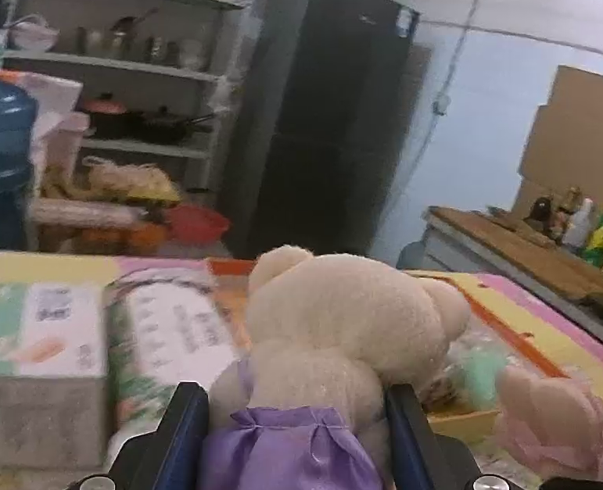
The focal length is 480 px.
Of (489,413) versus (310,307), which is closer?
(310,307)

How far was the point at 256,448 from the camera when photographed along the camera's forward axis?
0.092 m

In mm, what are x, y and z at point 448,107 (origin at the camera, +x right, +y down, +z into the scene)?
(698, -660, 2166)

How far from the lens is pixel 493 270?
125.6cm

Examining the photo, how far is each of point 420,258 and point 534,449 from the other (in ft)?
4.810

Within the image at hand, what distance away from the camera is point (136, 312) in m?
0.282

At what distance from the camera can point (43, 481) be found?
0.670 ft

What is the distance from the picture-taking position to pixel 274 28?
2123 mm

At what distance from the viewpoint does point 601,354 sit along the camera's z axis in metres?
0.554

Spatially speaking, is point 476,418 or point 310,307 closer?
point 310,307

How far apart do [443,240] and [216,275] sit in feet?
3.676

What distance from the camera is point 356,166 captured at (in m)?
2.311

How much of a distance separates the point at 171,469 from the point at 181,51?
7.626 feet

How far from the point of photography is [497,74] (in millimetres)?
1912

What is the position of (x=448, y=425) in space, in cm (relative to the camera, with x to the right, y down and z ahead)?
(9.9, 12.0, 29.7)

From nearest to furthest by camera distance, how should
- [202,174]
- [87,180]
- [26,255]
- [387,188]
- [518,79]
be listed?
[26,255] → [87,180] → [518,79] → [202,174] → [387,188]

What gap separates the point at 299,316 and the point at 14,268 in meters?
0.376

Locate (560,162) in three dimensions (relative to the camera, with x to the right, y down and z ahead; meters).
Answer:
(0.975, -0.320, 1.621)

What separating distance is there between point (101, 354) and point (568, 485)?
0.220m

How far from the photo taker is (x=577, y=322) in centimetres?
100.4

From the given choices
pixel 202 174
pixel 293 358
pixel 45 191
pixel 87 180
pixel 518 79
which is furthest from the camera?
pixel 202 174

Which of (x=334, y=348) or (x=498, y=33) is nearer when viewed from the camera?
(x=334, y=348)

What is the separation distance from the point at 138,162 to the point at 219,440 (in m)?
2.198
